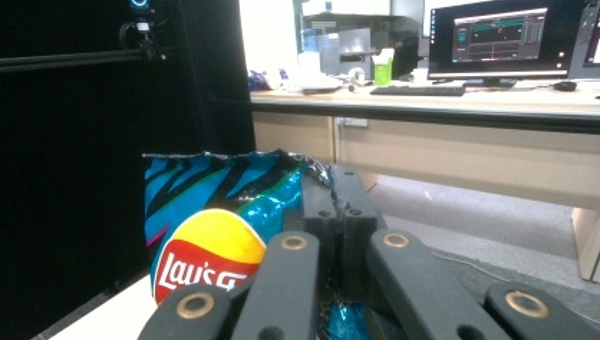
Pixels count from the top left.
What's the depth to the surface at x=398, y=263? Tell me briefly.

That's 0.06 m.

how far the surface at x=468, y=224 from the surface at x=504, y=39
Tell me briefly.

It's about 0.96 m.

Determine the distance from the surface at x=102, y=98 to the surface at x=573, y=248. Tell me briefly.

The distance is about 2.16 m.

Determine the distance from the surface at x=416, y=128 to the surface at x=398, y=263. Tell me briefly.

I'd say 1.46 m.

The surface at x=102, y=98 nearer to the lens than the surface at x=468, y=224?

yes

The surface at x=280, y=101: less than 3 m from camera?

yes

For this image, determine the depth of the surface at x=504, y=39. Tell me briefly.

1.47 m, roughly.

Tell me how far into the scene the surface at x=573, y=248 sits, measured from the camera. Tell me briefly.

That's 1.49 m.

